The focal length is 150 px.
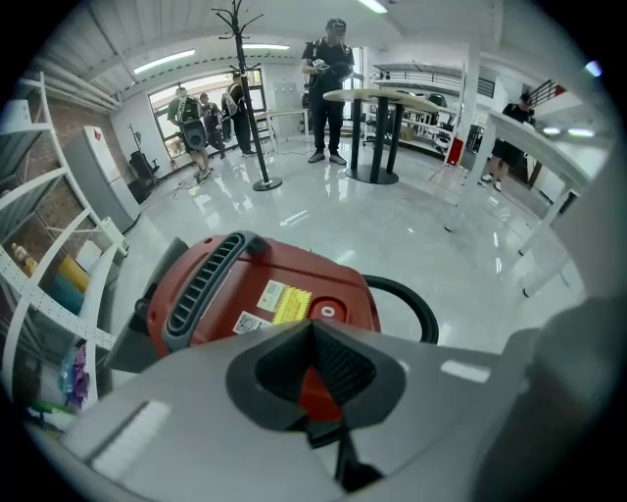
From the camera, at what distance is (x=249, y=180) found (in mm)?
1484

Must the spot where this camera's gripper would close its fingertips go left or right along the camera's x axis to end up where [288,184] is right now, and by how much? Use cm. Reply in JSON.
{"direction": "left", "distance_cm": 22.9}

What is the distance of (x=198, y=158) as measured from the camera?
1.658 meters

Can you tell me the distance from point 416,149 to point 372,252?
139.70 inches

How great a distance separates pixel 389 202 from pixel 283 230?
2.633 feet

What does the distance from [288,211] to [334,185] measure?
516 millimetres

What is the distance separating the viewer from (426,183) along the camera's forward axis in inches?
49.23

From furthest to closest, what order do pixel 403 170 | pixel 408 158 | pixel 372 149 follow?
1. pixel 372 149
2. pixel 408 158
3. pixel 403 170

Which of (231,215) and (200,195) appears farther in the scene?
(200,195)

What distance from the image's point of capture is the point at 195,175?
2167 mm

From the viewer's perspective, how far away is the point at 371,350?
0.066 metres

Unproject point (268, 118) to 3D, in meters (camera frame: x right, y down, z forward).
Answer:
(-0.807, -2.523, 2.139)

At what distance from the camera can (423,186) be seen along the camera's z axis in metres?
1.198

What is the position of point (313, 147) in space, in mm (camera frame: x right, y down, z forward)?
(13, -1980, 2430)

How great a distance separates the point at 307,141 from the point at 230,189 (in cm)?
256.4

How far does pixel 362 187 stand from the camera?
1.173 m

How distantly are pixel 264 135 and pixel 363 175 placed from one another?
14.360ft

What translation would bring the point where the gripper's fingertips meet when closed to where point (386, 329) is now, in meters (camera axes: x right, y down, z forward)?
(0.266, 0.230, 0.370)

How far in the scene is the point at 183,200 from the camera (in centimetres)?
141.4

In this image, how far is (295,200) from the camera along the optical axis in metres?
1.090

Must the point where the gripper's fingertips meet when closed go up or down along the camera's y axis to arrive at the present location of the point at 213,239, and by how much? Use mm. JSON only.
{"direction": "up", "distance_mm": 73}

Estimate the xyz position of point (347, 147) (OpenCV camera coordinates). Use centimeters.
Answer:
(63.3, -192.0, 232.0)

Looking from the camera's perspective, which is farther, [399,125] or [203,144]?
[203,144]

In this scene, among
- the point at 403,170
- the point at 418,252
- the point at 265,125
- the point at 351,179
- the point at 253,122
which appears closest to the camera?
the point at 418,252

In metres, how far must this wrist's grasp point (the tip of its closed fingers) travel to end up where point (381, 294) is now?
0.555

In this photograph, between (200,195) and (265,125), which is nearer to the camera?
(200,195)

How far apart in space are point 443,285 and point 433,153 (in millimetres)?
3484
